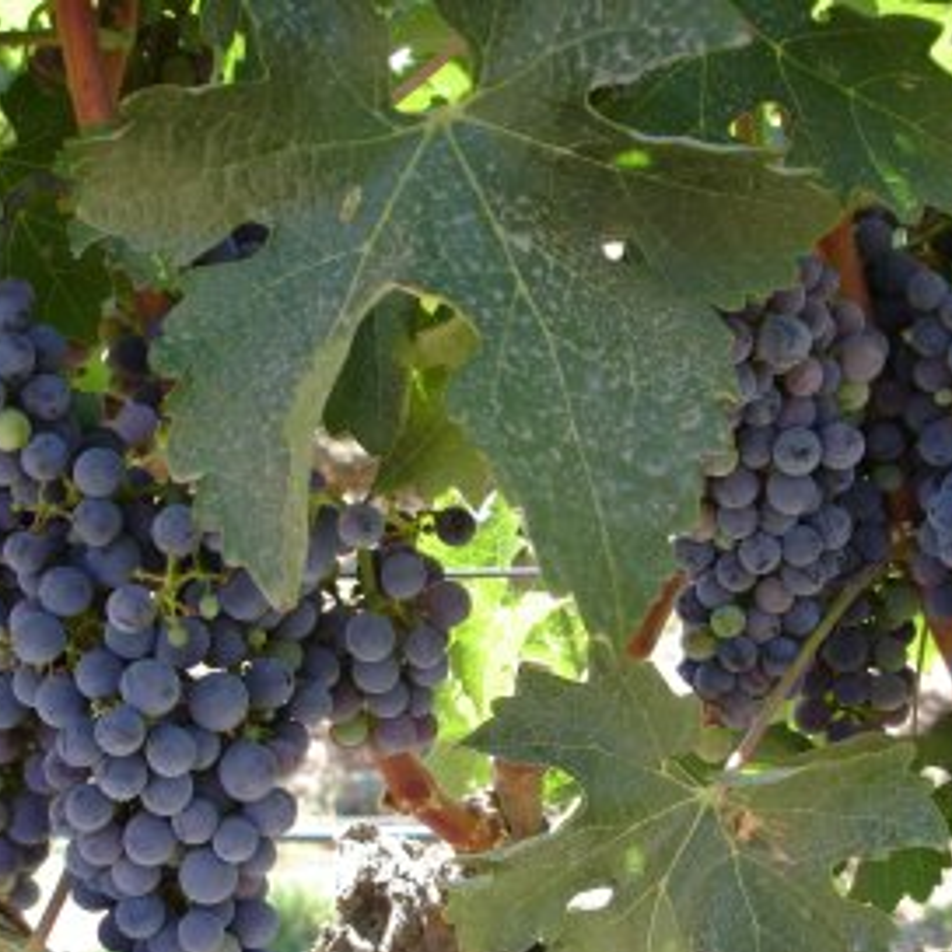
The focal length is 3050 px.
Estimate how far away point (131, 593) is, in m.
0.669
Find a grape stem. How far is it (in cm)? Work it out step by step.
Position in the image: (803, 663)
Edge pixels: (729, 768), (876, 561)
Span in the image = √((876 − 729)² + (768 − 561)²) = 254 px
True span ≈ 6.4 cm
Depth = focal length × true span / span in the image = 3050 × 6.4 / 254 = 76.9 cm
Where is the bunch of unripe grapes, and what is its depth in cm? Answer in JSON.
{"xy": [110, 635], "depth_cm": 67.5}
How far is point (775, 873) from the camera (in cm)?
72.9
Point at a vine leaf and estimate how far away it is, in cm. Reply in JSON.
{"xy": [694, 880], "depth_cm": 73.3}
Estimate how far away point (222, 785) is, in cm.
68.2
